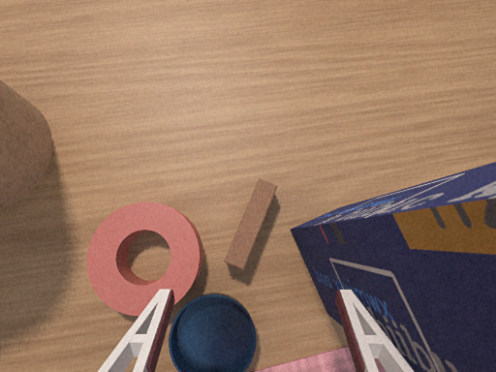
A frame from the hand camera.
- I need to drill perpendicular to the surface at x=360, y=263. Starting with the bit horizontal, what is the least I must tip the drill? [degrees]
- 0 deg.
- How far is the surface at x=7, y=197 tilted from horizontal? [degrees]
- 86 deg.
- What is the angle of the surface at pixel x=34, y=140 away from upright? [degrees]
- 3 deg.
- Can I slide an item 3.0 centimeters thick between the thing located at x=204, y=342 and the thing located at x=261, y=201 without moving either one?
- Nope.
